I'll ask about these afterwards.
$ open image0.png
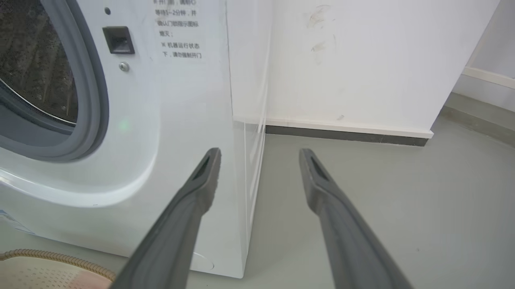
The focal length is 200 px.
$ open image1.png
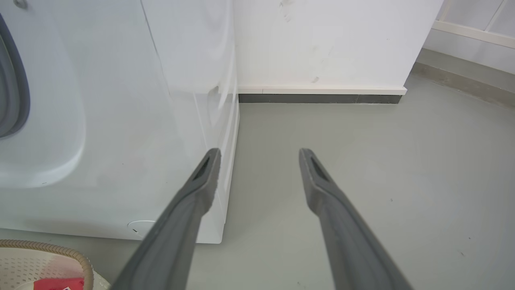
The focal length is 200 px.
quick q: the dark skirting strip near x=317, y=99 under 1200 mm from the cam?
yes
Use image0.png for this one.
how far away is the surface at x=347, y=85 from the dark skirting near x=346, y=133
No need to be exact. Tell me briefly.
I get 210 mm.
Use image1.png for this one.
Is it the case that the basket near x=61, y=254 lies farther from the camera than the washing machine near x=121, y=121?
yes
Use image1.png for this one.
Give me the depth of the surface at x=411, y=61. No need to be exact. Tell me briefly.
Its depth is about 703 mm.
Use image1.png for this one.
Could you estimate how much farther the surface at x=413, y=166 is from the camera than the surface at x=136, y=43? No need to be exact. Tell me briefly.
452 mm.
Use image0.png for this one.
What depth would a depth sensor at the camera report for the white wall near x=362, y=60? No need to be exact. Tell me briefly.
About 665 mm from the camera.
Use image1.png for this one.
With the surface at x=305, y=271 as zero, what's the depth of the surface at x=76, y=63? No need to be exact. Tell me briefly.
Estimated -254 mm.
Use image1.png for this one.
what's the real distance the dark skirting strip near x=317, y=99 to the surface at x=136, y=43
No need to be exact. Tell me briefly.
roughly 773 mm
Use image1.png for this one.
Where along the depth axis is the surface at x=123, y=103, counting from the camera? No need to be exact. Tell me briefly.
Estimated at 171 mm.
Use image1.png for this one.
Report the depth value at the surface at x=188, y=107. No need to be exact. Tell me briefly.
About 212 mm.
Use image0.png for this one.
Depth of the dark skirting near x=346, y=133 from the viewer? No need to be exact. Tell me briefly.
Maybe 828 mm.
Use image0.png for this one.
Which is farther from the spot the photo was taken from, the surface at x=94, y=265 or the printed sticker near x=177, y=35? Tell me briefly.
That would be the surface at x=94, y=265.
